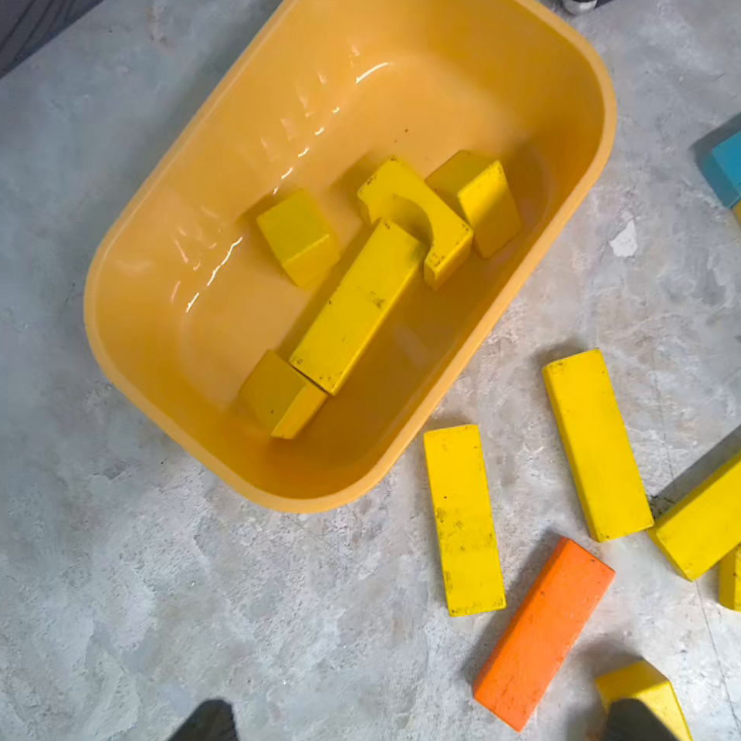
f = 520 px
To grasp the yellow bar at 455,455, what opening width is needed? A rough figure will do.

I'd estimate 1in.

